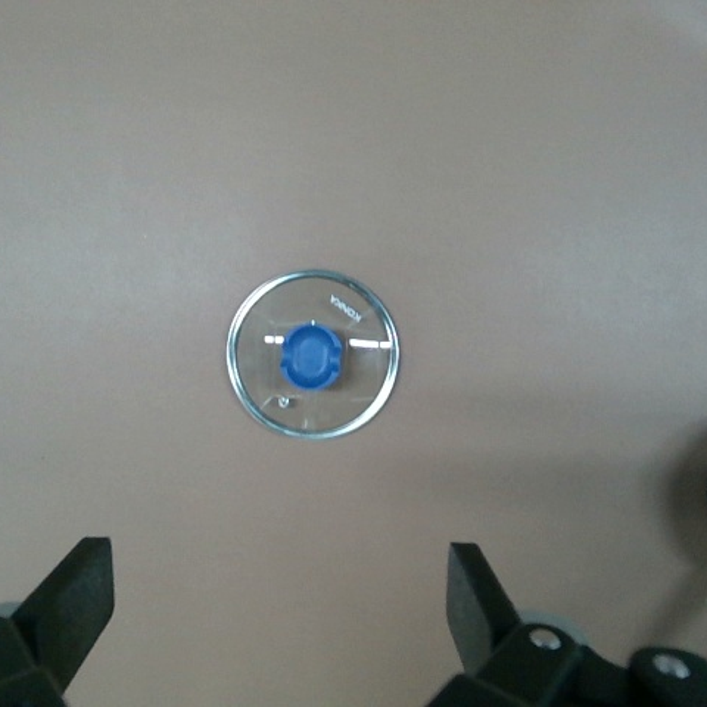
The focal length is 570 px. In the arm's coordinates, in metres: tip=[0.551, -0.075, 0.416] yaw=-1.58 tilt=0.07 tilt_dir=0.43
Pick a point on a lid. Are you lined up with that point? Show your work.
Lid: at (314, 354)
Spot straight below the gripper: (320, 411)
Offset right in the image ~ -0.004 m
Offset up in the image ~ 0.059 m
Image right, in the arm's axes = (cos(yaw), sin(yaw)) = (cos(-1.58), sin(-1.58)) = (-0.009, -1.000)
Image up, in the arm's axes = (-sin(yaw), cos(yaw)) = (1.000, -0.009)
Move = offset right * image right + offset up * image up = -0.004 * (-0.009, -1.000) + 0.059 * (1.000, -0.009) = (0.059, 0.003) m
New position = tip + move = (0.551, -0.075) + (0.059, 0.003) = (0.610, -0.072) m
Length of the move = sqrt(0.059**2 + 0.003**2) = 0.059 m
Lined up (within 0.02 m)? 0.059 >= 0.02, so no
